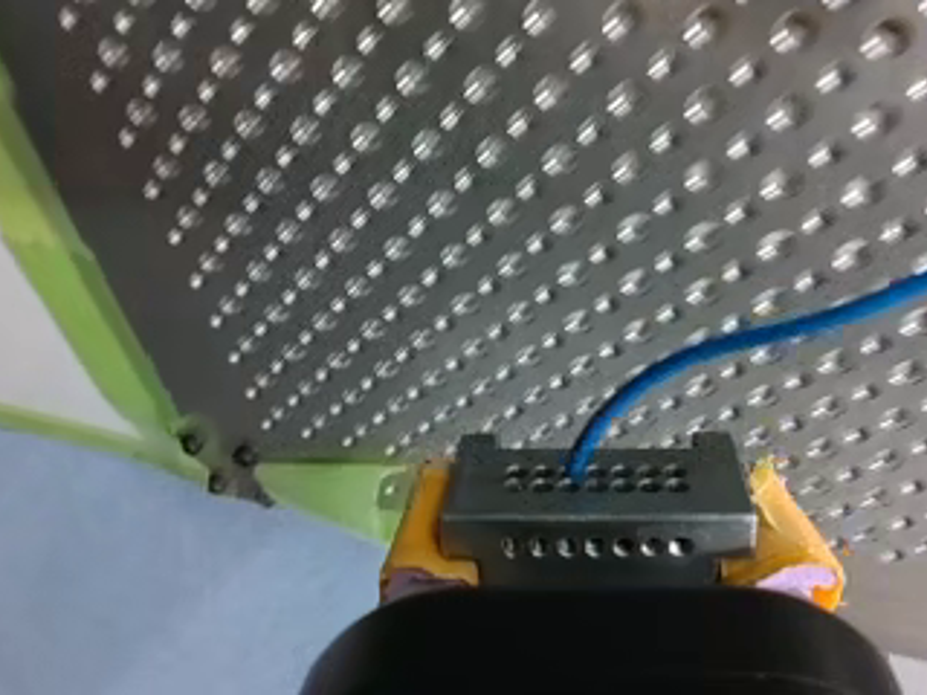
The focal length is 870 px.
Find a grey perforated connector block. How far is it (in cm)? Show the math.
Location: (638, 528)
Edges: (444, 511), (751, 511)
Size in the image = 751 − 444 = 307 px
Real size ≈ 4.1 cm
Distance from the camera = focal length × real size / size in the image = 870 × 4.1 / 307 = 11.6 cm
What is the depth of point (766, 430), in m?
0.294
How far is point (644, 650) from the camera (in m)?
0.078
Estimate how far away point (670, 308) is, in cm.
26.7
